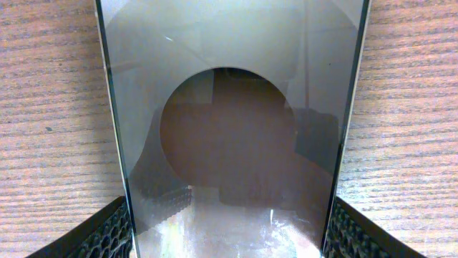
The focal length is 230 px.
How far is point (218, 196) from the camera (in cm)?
8.6
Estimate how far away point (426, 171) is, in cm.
9.0
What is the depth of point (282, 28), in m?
0.069
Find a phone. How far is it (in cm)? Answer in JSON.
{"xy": [232, 70], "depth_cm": 7.3}
